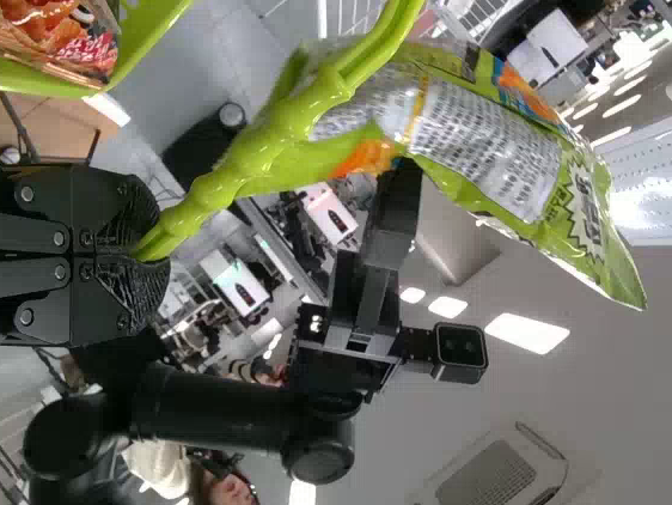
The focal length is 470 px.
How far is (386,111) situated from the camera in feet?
0.585

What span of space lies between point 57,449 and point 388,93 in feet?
1.517

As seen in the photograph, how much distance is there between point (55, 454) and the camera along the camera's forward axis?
439mm

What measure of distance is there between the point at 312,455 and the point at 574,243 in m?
0.306

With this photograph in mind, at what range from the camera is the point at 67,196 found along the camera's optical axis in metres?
0.144

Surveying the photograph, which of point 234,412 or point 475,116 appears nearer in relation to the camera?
point 475,116

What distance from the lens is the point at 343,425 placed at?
425 millimetres

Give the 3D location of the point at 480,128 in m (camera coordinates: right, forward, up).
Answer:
(0.057, 0.187, 0.049)

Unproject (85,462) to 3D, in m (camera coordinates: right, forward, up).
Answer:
(-0.241, 0.441, -0.202)

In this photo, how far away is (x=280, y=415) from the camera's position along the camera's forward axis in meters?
0.440

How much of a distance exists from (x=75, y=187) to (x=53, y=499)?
44.2 centimetres

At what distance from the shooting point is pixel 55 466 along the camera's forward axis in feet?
1.428

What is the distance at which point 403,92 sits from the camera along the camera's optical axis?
0.178 metres

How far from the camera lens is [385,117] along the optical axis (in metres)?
0.179

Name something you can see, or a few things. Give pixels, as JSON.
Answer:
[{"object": "handles", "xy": [293, 114]}]

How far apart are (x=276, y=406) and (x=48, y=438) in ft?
0.740
